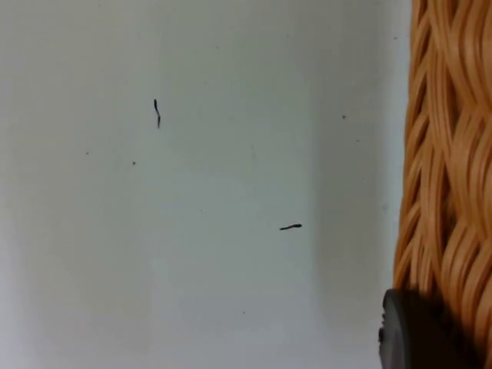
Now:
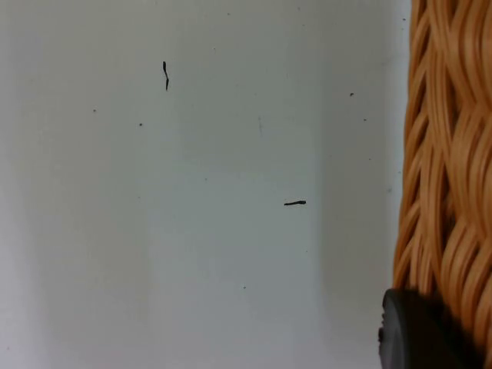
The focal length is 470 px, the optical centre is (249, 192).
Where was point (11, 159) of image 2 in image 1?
[7, 206]
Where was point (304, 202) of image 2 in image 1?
[300, 225]
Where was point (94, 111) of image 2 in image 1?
[87, 152]
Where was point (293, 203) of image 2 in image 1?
[288, 227]
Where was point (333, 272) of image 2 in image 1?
[331, 291]
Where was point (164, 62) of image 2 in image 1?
[155, 100]
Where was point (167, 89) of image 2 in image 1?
[158, 127]
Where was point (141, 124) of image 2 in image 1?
[134, 163]
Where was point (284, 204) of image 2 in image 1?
[280, 228]
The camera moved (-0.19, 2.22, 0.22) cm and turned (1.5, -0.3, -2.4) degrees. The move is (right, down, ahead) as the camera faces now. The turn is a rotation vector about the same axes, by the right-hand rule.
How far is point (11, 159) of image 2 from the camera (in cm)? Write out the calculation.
In image 1: (7, 206)
Lens distortion: small
With the camera's turn undone = (7, 206) rotated by (-1.5, 0.3, 2.4) degrees = (9, 208)
Shift in y = 208 − 159 = 49 px
Pixels from centre = 208 − 192 = 16 px
Depth = (focal length × move down − pixels from centre × move ahead) ÷ shift = (470 × 2.22 − 16 × 0.22) ÷ 49 = (1043.4 − 3.52) ÷ 49 = 1039.88 ÷ 49 = 21.2 cm
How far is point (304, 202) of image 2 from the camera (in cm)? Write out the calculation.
In image 1: (300, 225)
Lens distortion: small
With the camera's turn undone = (300, 225) rotated by (-1.5, 0.3, 2.4) degrees = (301, 240)
Shift in y = 240 − 202 = 38 px
Pixels from centre = 240 − 192 = 48 px
Depth = (focal length × move down − pixels from centre × move ahead) ÷ shift = (470 × 2.22 − 48 × 0.22) ÷ 38 = (1043.4 − 10.56) ÷ 38 = 1032.84 ÷ 38 = 27.2 cm
